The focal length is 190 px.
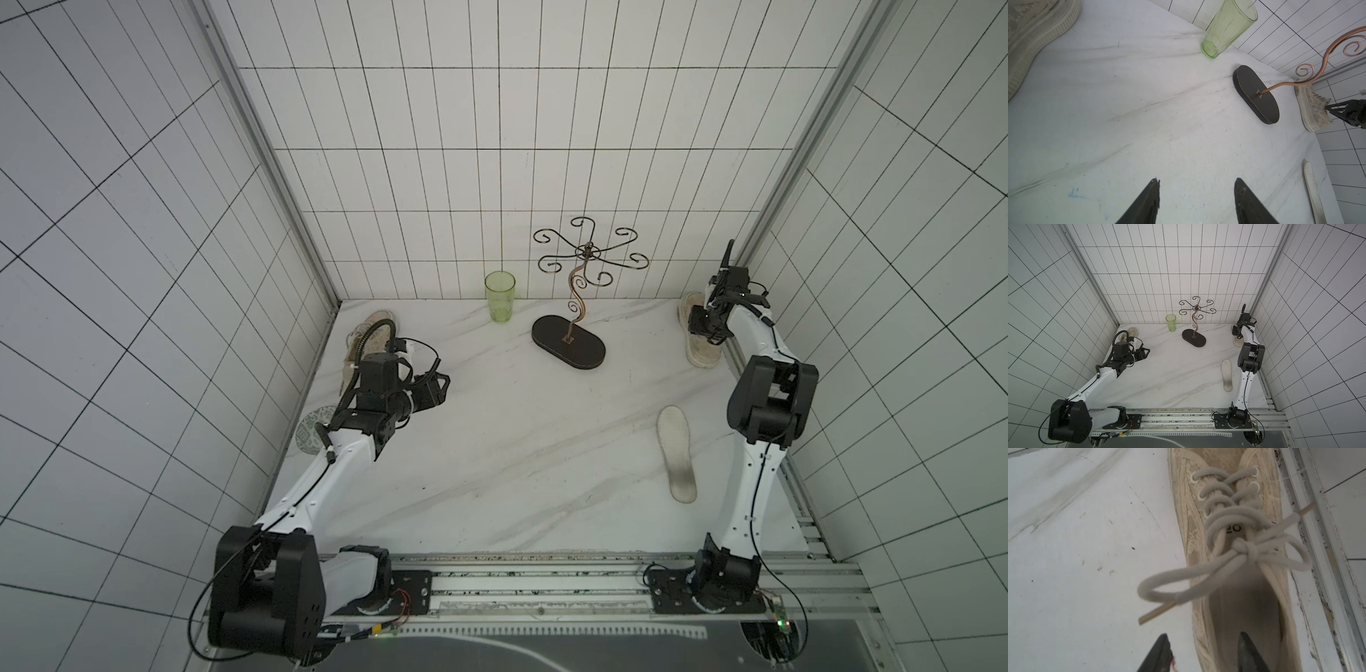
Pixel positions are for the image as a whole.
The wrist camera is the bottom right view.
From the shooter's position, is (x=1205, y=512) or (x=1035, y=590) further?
(x=1035, y=590)

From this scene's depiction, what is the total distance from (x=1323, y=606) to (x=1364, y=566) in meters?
0.058

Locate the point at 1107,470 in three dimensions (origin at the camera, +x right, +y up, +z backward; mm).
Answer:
(-86, 92, -205)

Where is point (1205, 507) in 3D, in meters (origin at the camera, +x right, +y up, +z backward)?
(0.013, 0.035, -0.129)

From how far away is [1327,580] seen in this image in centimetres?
18.2

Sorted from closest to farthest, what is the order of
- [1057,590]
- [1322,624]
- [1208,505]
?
[1208,505], [1322,624], [1057,590]

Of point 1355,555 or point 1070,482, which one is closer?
point 1355,555

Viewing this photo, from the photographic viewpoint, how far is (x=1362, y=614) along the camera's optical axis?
18.6 centimetres

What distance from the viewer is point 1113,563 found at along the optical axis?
0.662ft

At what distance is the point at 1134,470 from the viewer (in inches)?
7.94

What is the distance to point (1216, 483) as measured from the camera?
12.9 centimetres

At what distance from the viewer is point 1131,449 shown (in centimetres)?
20.3

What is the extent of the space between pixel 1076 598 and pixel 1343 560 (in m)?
0.277

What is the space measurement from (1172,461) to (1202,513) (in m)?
0.052

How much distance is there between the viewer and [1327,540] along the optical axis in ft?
0.614

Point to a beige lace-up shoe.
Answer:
(1224, 469)

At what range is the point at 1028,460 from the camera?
0.216m

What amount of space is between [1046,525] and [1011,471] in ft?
0.248
